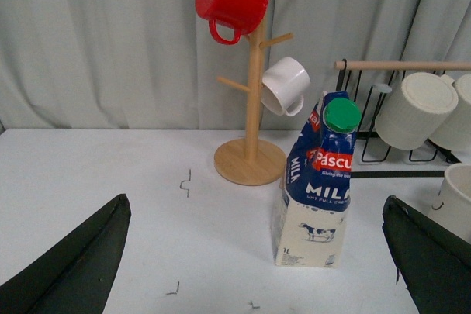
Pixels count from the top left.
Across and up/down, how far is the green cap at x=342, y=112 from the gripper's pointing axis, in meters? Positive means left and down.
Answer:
(-0.099, 0.054)
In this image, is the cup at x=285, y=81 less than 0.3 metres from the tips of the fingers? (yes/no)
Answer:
no
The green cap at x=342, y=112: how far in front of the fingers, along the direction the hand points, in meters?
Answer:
0.172
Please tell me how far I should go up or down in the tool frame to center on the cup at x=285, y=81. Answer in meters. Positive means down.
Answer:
0.097
